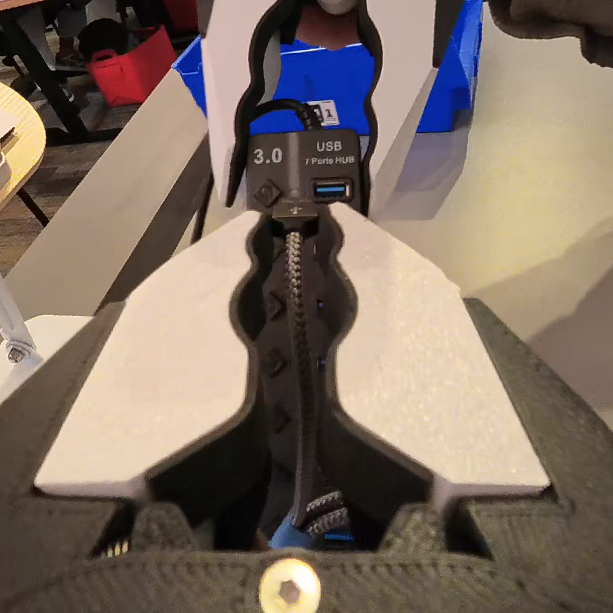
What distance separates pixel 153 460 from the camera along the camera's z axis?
0.067 metres

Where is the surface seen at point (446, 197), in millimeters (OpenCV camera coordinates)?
(117, -96, 414)

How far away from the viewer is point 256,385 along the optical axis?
0.254ft

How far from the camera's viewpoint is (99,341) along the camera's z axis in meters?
0.084

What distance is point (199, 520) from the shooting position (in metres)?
0.076

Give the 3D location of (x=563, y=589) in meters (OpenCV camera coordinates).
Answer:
(0.027, 0.030, 0.057)

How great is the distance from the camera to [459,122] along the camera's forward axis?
0.475m

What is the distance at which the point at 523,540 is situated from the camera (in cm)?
6.1

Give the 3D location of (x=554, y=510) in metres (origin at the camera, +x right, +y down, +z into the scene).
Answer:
(0.030, 0.024, 0.064)

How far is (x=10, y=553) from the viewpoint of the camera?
5.8 cm

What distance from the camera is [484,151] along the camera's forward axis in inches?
17.28

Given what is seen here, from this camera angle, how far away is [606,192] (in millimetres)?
378
